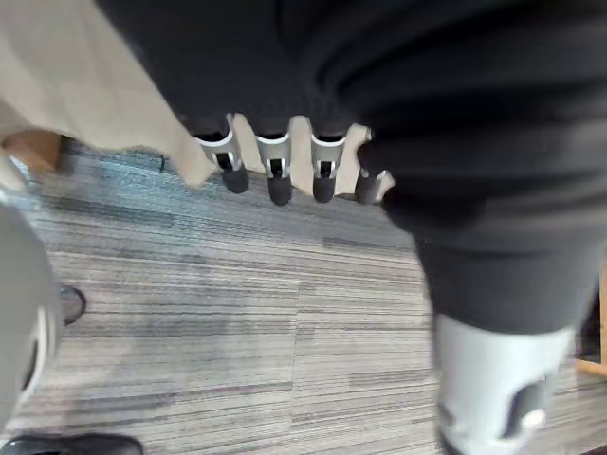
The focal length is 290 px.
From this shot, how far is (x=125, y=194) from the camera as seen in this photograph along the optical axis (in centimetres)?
49.9

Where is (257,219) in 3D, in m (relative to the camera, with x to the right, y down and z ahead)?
(-0.112, -0.040, 0.597)

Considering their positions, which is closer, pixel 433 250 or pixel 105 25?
pixel 433 250

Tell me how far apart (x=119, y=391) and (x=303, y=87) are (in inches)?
23.31

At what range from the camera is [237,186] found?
0.183 meters

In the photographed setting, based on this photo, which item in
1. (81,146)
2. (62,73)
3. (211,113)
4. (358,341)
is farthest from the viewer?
(358,341)

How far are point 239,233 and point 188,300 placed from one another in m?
0.157

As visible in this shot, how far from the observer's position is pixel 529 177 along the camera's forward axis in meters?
0.051

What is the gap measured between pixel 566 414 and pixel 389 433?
61.1 cm

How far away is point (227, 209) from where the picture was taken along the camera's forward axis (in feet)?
1.874

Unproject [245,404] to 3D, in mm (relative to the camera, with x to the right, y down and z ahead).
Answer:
(-130, 326, 567)

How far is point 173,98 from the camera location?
0.094 metres

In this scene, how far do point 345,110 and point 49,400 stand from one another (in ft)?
2.057

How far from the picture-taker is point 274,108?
9.8cm

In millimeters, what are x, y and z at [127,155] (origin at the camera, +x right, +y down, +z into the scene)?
(-324, -146, 506)

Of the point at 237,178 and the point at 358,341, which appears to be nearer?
the point at 237,178

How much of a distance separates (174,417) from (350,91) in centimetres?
62.2

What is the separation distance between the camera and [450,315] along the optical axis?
70mm

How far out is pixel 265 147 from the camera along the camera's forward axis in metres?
0.151

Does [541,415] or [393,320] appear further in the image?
[393,320]

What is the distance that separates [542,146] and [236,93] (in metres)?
0.083

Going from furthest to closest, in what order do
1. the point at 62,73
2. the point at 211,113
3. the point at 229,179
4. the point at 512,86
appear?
the point at 62,73, the point at 229,179, the point at 211,113, the point at 512,86

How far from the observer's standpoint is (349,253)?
694 millimetres
